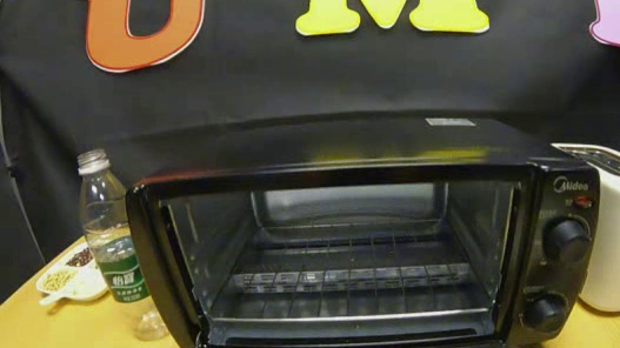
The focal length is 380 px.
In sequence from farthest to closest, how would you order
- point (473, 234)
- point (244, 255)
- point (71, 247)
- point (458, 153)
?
point (71, 247) → point (244, 255) → point (473, 234) → point (458, 153)

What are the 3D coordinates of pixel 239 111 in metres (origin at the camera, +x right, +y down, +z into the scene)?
(-0.125, -0.128, 0.648)

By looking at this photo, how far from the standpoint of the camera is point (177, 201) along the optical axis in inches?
10.24

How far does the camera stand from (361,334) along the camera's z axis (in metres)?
0.264

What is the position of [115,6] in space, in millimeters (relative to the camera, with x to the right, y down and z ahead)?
(-398, -400, 608)

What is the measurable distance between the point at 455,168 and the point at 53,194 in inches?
32.47

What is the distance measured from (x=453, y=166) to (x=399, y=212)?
23.9cm

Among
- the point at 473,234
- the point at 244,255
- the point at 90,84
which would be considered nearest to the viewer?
the point at 473,234

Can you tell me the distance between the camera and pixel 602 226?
0.268 m

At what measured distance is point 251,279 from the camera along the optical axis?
1.127 ft

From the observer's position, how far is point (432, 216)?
431 millimetres

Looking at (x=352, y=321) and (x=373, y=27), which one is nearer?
(x=352, y=321)

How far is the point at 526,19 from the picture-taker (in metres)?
0.564

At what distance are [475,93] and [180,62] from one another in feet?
1.722

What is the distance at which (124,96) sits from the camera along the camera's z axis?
2.132 ft

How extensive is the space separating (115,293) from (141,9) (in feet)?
1.964

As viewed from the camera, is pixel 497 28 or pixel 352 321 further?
pixel 497 28

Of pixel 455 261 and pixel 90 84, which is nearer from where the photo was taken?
pixel 455 261

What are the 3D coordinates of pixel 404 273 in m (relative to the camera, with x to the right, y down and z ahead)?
(0.086, 0.103, 0.324)

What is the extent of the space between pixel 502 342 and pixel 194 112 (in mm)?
616

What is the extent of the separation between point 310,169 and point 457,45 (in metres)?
0.516

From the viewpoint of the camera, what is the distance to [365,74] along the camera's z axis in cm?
62.1

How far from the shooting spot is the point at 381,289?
320 mm
